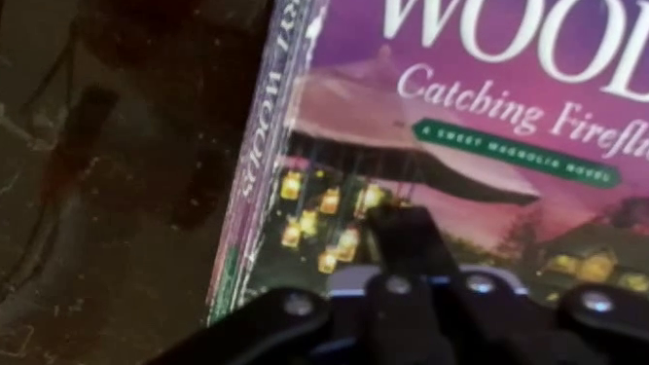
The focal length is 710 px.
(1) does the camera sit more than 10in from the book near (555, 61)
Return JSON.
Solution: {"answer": false}
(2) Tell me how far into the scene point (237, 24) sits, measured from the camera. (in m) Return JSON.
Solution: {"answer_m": 0.174}
